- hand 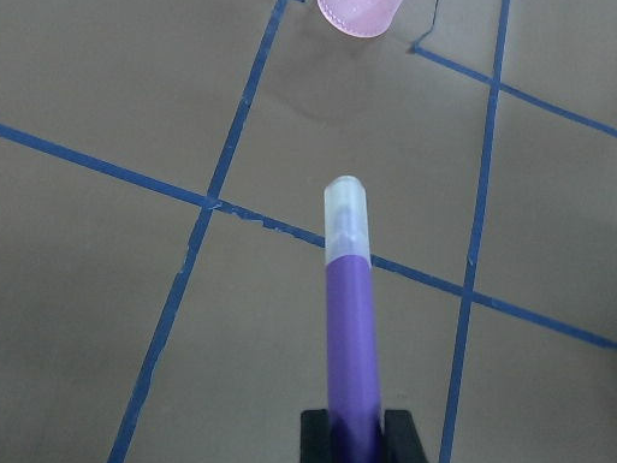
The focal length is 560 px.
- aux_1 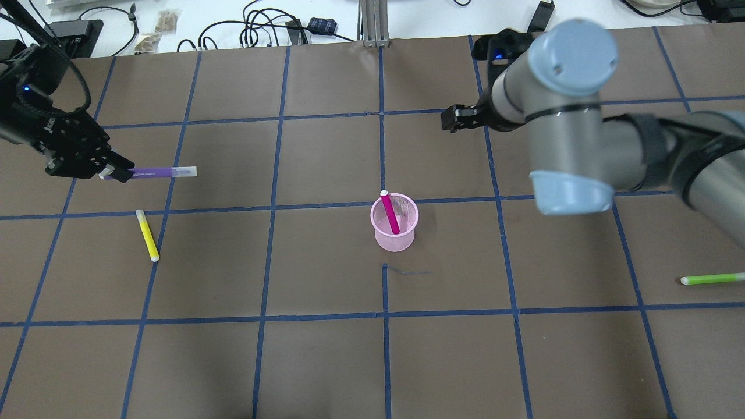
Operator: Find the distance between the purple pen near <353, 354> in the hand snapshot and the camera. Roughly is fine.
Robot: The camera is 16 cm from the purple pen near <353, 354> in the hand snapshot.
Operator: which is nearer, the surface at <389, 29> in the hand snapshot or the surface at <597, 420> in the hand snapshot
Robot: The closer one is the surface at <597, 420> in the hand snapshot.
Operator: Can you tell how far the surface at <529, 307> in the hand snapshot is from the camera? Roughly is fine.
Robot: It's about 52 cm away.
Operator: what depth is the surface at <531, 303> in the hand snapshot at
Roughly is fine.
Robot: 52 cm from the camera.
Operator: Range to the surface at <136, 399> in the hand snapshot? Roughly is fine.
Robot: It's about 40 cm away.
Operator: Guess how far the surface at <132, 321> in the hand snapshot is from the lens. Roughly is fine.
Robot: The surface at <132, 321> in the hand snapshot sits about 41 cm away.
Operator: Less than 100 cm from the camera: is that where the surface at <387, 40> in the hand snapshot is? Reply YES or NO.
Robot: YES
